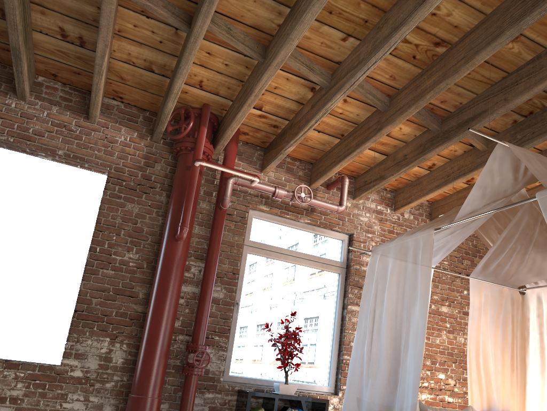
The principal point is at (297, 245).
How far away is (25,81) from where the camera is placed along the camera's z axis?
394 centimetres

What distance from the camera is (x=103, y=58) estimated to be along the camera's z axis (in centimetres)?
355

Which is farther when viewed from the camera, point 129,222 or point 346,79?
point 129,222

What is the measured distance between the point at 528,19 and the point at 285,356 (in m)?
3.35

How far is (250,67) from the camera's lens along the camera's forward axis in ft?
12.8

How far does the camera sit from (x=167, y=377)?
4.28 meters

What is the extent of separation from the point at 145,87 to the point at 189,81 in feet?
1.53

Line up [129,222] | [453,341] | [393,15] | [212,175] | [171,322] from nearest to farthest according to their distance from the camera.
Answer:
[393,15] < [171,322] < [129,222] < [212,175] < [453,341]

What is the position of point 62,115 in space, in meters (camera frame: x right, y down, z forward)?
(-2.16, -1.20, 4.33)

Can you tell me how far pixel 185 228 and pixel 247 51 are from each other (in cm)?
155

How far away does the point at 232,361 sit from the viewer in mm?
4662

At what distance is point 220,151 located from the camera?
4.73 m

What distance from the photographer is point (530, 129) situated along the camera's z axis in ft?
13.6

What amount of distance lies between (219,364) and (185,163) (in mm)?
1933

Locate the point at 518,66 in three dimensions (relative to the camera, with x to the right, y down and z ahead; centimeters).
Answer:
(170, -138, 362)

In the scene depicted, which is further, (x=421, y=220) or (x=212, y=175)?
(x=421, y=220)

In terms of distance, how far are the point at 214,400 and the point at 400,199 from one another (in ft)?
10.3

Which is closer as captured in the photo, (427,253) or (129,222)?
(427,253)

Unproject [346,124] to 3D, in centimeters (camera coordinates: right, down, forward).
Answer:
(48, -118, 458)

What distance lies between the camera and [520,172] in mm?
3331

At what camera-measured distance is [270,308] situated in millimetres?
4942

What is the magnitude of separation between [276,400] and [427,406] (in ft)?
4.45

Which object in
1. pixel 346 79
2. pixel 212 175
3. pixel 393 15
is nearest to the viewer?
pixel 393 15
